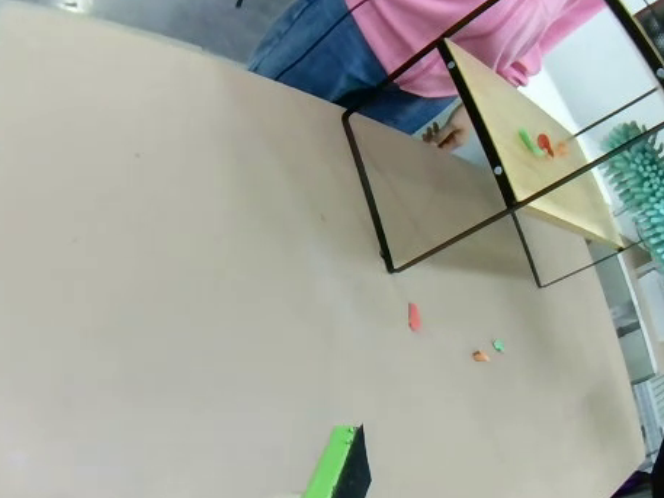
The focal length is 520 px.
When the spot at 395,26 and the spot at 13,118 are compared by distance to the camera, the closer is the spot at 13,118.
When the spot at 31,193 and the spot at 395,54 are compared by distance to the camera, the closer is the spot at 31,193.
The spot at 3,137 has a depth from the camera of 35.2 cm.
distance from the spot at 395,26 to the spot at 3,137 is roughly 58.5 cm
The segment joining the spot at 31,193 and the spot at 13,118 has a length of 7.2 cm.
